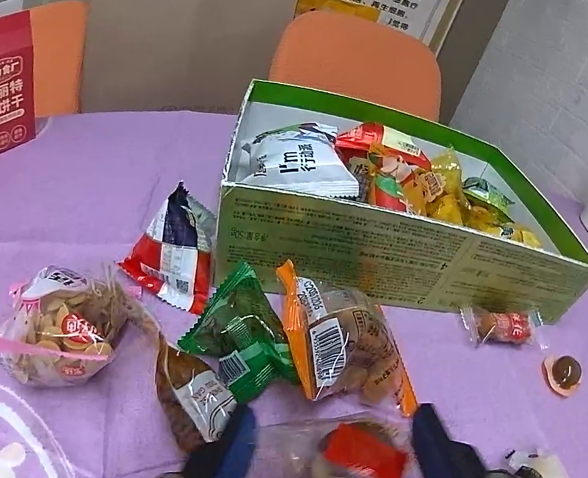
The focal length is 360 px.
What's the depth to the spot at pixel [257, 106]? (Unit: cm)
34.1cm
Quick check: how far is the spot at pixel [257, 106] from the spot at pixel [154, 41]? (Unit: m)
0.467m
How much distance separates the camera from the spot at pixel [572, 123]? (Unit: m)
0.610m
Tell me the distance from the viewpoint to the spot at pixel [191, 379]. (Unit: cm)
12.8cm
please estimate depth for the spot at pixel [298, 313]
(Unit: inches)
6.1in
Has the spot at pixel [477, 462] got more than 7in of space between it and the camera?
no
